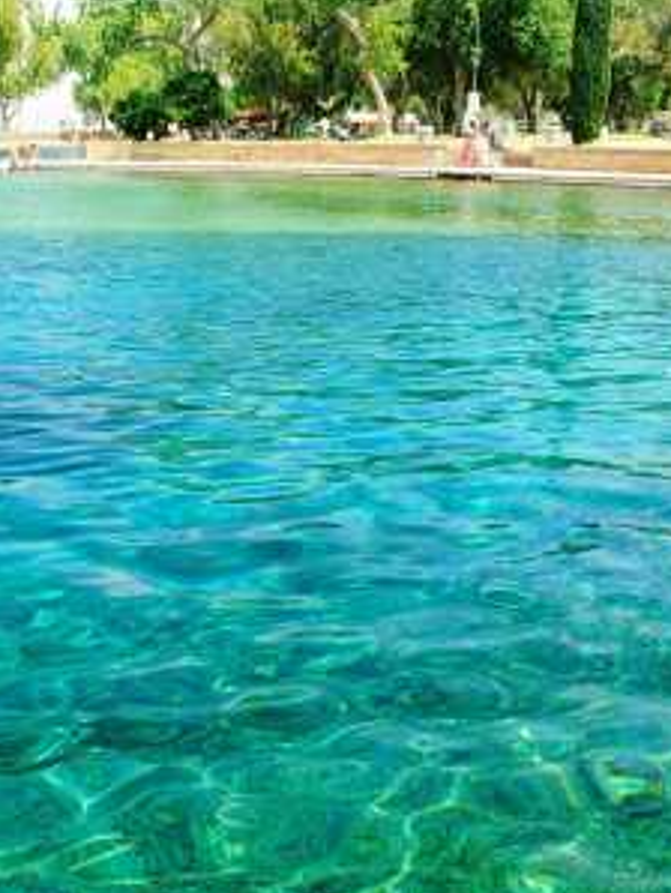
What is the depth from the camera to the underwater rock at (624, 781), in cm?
457.4
